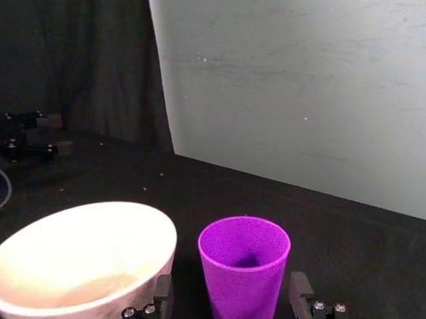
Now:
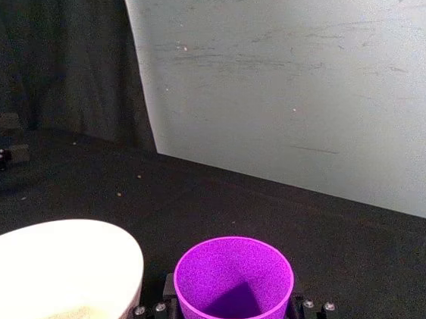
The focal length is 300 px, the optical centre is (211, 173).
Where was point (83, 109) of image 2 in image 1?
[109, 113]
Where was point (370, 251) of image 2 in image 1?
[364, 242]
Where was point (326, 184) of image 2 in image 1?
[334, 189]
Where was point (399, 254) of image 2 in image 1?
[389, 245]
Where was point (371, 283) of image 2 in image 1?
[362, 268]
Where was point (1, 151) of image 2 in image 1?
[50, 146]
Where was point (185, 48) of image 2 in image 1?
[204, 59]
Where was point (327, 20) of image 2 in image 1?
[338, 36]
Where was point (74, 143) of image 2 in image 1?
[101, 144]
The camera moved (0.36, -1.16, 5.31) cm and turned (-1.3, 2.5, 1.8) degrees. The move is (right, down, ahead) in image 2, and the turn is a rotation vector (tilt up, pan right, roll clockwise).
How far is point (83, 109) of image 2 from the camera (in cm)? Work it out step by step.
Same point in image 1: (109, 113)
Lens distortion: small
Corrected for the turn = (109, 113) rotated by (1.3, -2.5, -1.8) degrees = (92, 108)
Parallax in x = 92 − 83 = 9 px, too small to triangulate
Estimated depth ≈ 88.6 cm
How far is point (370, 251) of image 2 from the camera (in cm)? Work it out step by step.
Same point in image 1: (364, 242)
Lens distortion: small
Corrected for the turn = (364, 242) rotated by (1.3, -2.5, -1.8) degrees = (349, 229)
Parallax in y = 229 − 251 = -22 px
Pixels from centre = 229 − 173 = 56 px
Depth = (focal length × move down − pixels from centre × move ahead) ÷ parallax = (300 × (-1.16) − 56 × 5.31) ÷ (-22) = (-348 − 297.36) ÷ (-22) = -645.36 ÷ (-22) = 29.3 cm
